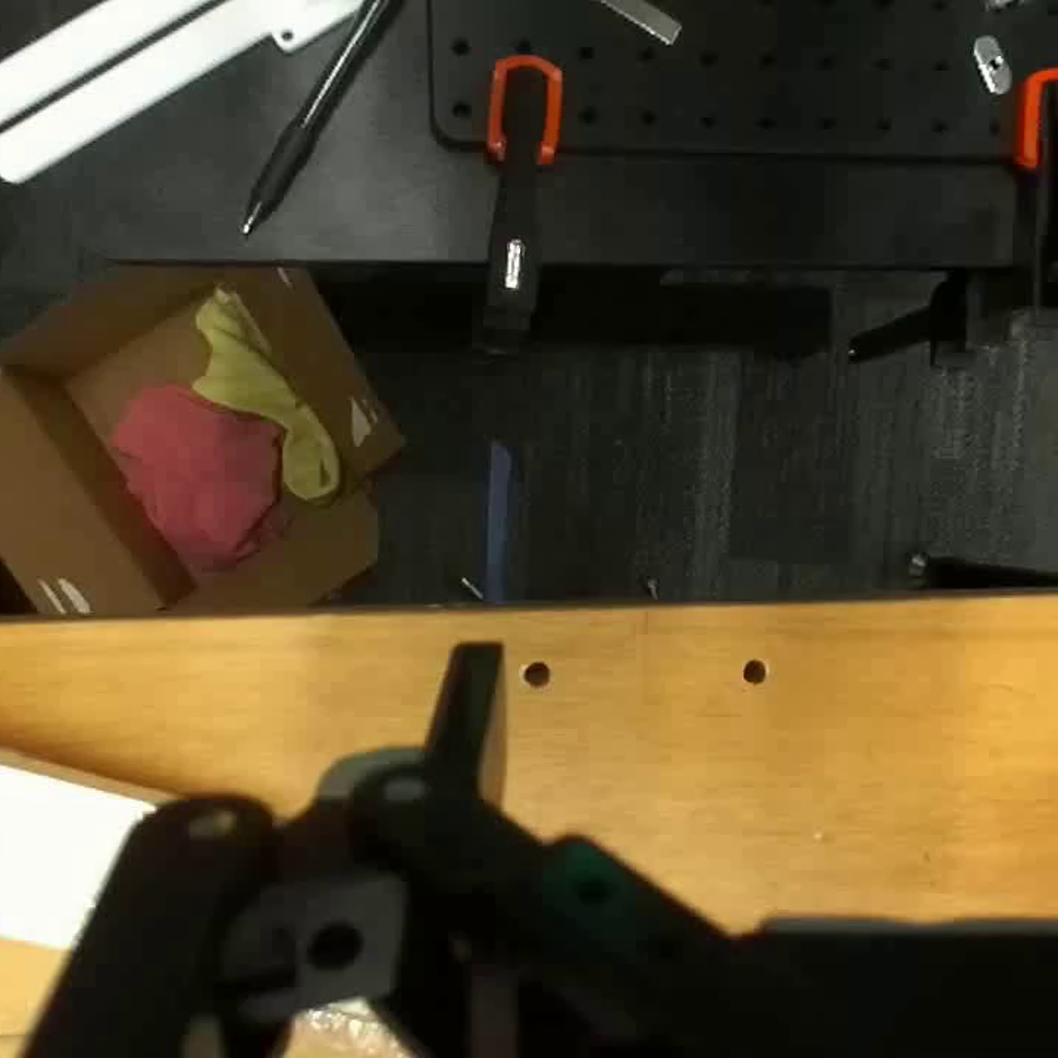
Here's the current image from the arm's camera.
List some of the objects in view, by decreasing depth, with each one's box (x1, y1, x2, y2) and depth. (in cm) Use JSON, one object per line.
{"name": "red cloth", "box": [110, 385, 282, 570], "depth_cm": 114.0}
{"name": "yellow cloth", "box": [192, 288, 341, 501], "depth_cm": 113.9}
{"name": "black pen", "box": [241, 0, 403, 237], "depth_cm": 44.1}
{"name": "black and orange clamp", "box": [476, 54, 563, 353], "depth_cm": 43.7}

